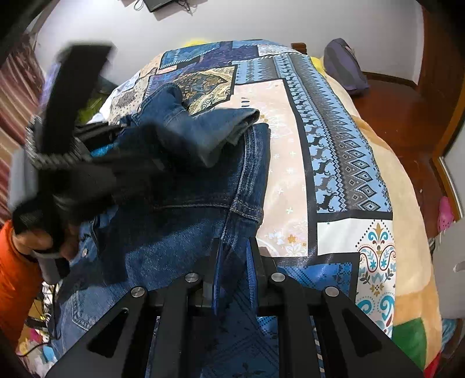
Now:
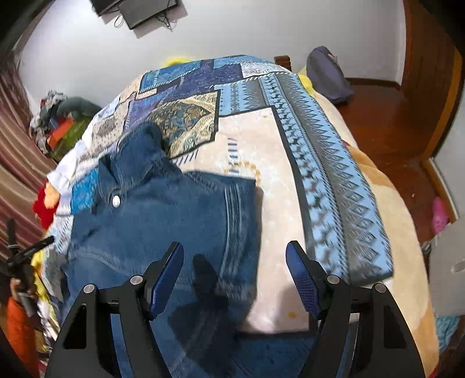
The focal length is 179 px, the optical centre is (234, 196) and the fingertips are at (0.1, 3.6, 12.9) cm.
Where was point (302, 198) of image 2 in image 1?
[302, 138]
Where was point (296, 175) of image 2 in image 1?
[299, 123]
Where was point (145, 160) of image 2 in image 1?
[166, 114]
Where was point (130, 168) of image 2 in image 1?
[152, 121]
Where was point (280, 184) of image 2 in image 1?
[284, 128]
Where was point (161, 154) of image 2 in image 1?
[181, 108]
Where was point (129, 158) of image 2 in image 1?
[150, 114]
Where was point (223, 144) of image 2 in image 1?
[238, 102]
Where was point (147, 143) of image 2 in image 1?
[168, 101]
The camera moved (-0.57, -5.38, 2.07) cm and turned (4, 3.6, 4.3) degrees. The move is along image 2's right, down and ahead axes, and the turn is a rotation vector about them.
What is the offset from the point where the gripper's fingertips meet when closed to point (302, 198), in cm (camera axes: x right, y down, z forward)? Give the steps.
Match in image 1: (302, 138)
Lens distortion: too large to triangulate
Depth ≈ 15.3 cm
Right of the camera ≈ 6.1 cm
Down from the camera ≈ 0.2 cm
Offset = (right, down, depth) - fingertips = (6.1, 0.2, 15.3) - (0.1, 3.6, 12.9) = (6.0, -3.4, 2.4) cm
Between the fingers? no
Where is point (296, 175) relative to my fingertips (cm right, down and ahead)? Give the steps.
Match in image 1: (299, 123)
Lens distortion: too large to triangulate
Depth ≈ 16.7 cm
Right of the camera ≈ 6.1 cm
Down from the camera ≈ -2.0 cm
Offset = (right, down, depth) - fingertips = (6.1, -2.0, 16.7) - (0.1, 3.6, 12.9) = (6.0, -5.6, 3.8) cm
Between the fingers? no
